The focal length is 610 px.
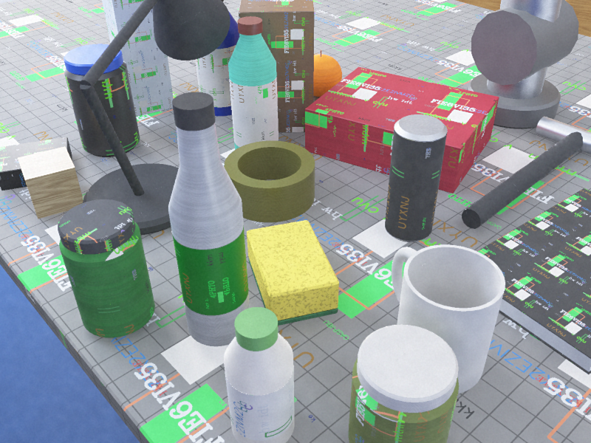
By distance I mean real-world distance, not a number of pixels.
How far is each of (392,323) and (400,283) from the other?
4.1 centimetres

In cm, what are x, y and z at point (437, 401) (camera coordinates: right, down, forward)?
(9.4, 11.8, 40.4)

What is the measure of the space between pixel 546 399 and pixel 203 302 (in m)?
0.30

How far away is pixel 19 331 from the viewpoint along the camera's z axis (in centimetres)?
173.9

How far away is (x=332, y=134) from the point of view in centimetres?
80.3

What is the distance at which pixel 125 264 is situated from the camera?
52.7cm

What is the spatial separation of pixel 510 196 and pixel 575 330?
0.21 meters

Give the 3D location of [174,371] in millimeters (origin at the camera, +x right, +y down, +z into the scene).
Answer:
(-106, 132, 541)

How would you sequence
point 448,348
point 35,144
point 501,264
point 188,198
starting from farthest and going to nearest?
point 35,144 → point 501,264 → point 188,198 → point 448,348

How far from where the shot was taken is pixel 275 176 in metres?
0.78

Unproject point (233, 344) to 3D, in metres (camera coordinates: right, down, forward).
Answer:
(-0.045, 0.088, 0.438)

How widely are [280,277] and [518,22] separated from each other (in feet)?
1.64

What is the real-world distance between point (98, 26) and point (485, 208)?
916 mm

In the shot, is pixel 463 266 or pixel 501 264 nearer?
pixel 463 266

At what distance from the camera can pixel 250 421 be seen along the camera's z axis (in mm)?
455

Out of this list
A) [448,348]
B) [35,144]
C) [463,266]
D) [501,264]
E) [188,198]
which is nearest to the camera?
[448,348]

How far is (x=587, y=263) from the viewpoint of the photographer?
2.039ft

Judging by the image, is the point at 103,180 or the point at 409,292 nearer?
the point at 409,292

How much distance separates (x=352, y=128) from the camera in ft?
2.57

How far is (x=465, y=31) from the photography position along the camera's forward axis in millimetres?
1211

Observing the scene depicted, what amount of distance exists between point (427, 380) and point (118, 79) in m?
0.56

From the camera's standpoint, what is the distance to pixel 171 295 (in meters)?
0.62

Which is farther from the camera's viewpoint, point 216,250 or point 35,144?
point 35,144
